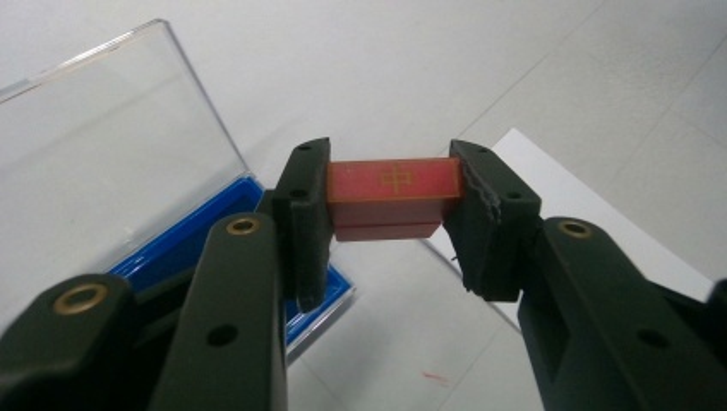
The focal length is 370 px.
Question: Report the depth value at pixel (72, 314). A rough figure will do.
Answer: It's roughly 5 cm from the lens.

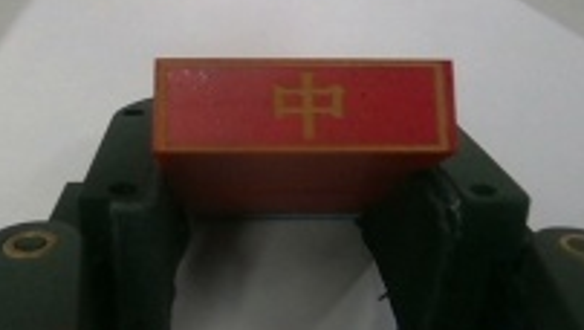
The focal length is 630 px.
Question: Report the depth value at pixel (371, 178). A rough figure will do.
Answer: It's roughly 8 cm from the lens.

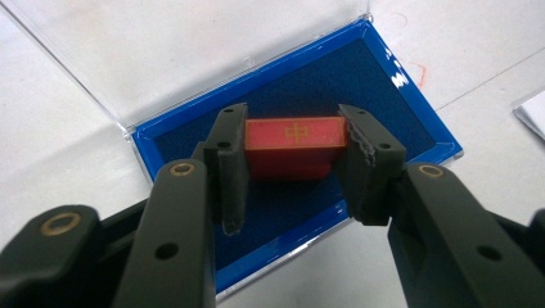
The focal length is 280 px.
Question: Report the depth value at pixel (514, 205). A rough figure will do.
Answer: It's roughly 14 cm from the lens.

